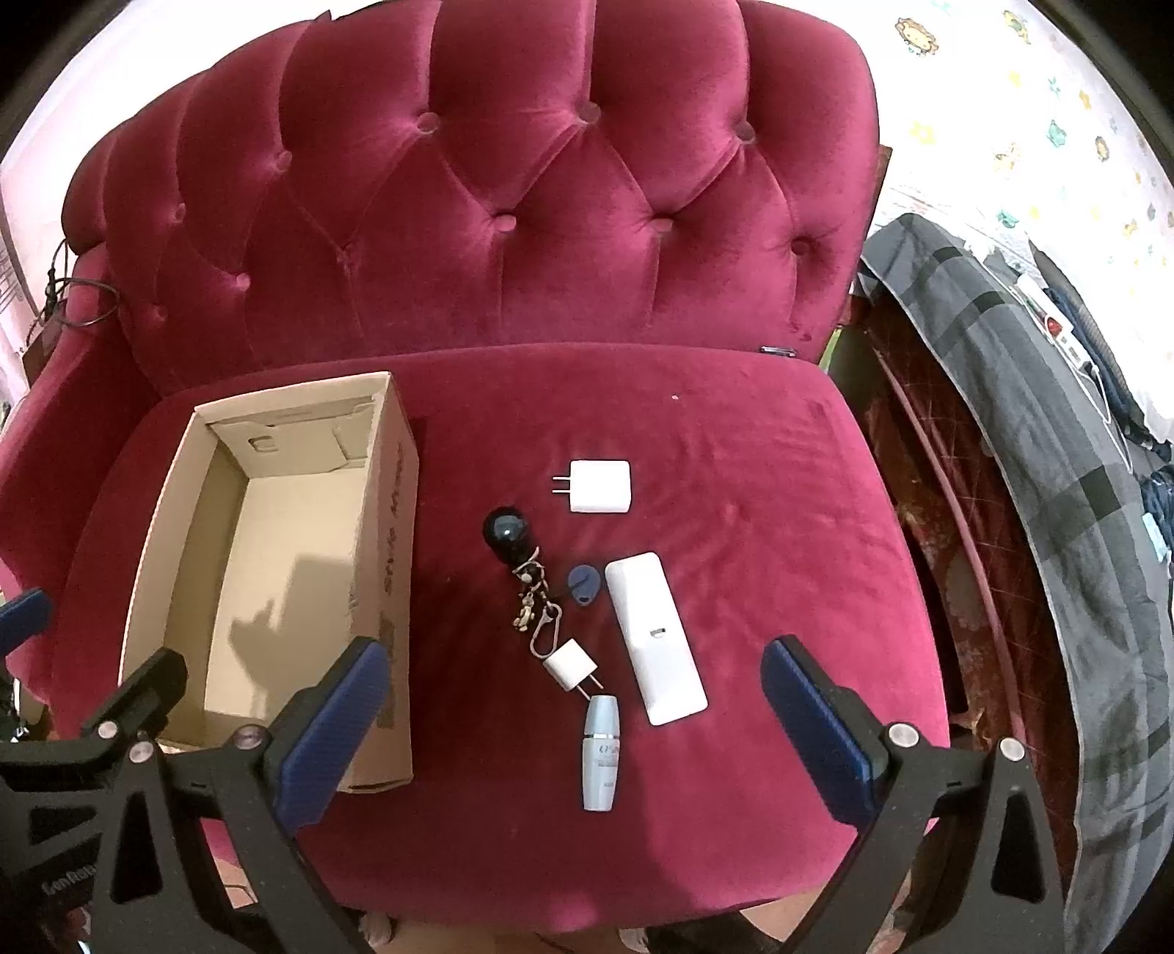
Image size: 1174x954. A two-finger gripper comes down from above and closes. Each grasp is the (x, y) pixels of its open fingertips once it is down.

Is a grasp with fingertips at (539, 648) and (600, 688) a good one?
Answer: Yes

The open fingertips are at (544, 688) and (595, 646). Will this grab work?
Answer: Yes

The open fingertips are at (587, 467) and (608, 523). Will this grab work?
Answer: Yes

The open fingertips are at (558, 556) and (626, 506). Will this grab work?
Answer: No

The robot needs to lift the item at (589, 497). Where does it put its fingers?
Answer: [[564, 516], [631, 473]]

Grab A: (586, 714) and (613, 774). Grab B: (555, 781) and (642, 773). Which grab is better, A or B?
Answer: B

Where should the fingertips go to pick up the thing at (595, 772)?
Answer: [[567, 751], [631, 754]]

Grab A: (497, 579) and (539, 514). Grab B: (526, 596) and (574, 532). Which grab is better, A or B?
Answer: A

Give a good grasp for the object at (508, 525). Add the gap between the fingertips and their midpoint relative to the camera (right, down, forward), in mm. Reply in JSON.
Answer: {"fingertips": [[481, 574], [541, 517]], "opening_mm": 70, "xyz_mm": [-54, 30, 366]}

